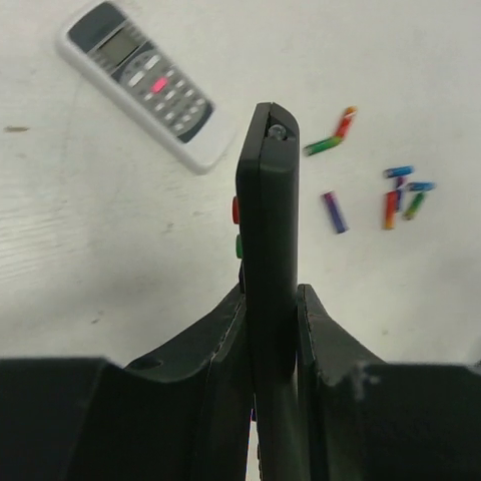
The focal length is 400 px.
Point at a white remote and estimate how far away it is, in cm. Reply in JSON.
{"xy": [103, 44], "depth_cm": 26.4}
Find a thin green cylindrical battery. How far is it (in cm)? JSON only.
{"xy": [419, 197], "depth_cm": 47.6}
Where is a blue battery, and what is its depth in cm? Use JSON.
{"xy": [399, 170], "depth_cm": 45.6}
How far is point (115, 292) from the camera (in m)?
0.27
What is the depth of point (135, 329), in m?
0.28
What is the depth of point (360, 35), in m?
0.45
